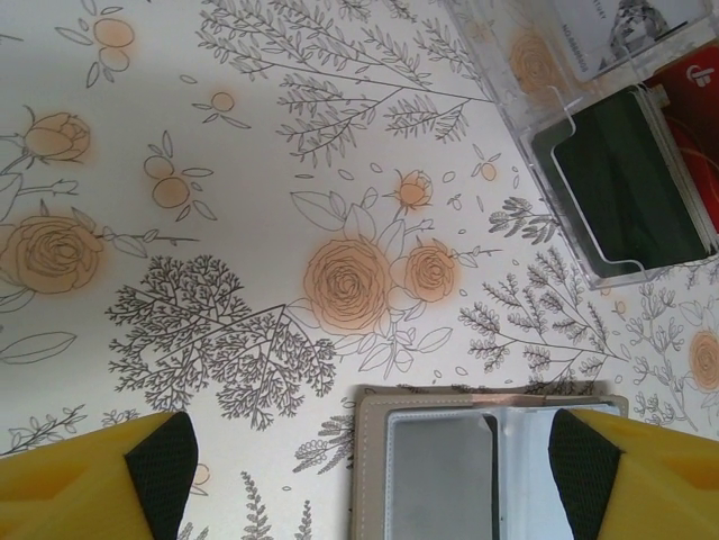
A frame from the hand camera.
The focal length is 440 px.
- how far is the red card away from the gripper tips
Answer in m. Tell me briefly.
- 0.216 m from the fingertips.
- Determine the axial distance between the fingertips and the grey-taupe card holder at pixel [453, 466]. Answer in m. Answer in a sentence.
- That'd be 0.063 m.
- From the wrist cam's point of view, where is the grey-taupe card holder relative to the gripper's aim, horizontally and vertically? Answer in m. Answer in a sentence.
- Go 0.037 m right and 0.086 m down.
